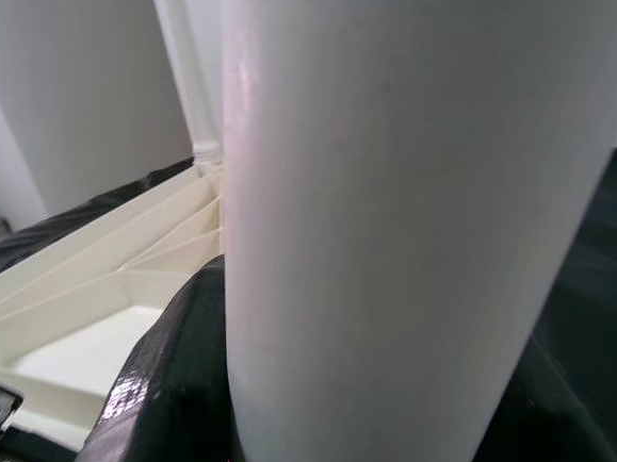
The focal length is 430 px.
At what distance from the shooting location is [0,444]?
16.2 centimetres

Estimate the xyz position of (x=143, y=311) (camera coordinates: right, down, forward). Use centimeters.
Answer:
(-14.4, 7.0, 37.0)

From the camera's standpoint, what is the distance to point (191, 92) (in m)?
0.633

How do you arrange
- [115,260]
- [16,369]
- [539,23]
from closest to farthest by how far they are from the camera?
[539,23]
[16,369]
[115,260]

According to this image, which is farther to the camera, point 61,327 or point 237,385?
point 61,327

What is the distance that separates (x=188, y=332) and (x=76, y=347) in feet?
1.057

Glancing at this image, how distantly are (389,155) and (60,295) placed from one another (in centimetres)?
41.2

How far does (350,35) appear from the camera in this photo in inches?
1.66

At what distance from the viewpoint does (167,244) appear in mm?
498

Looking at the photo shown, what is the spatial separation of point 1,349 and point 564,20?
406 mm

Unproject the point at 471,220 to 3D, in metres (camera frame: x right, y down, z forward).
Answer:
(0.018, -0.001, 0.050)

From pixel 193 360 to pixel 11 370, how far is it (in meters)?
0.328

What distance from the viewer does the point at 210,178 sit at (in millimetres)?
653

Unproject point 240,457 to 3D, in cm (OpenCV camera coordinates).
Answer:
(-1.0, 3.2, 6.0)

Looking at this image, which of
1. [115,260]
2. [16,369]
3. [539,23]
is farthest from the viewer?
[115,260]

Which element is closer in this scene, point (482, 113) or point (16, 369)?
point (482, 113)

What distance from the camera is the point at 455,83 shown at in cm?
4.3

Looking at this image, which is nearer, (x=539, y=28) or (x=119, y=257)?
(x=539, y=28)

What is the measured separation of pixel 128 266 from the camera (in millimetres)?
433

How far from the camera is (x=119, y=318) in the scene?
1.189 ft

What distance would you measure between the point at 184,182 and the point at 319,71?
0.611 m

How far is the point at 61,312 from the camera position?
365mm
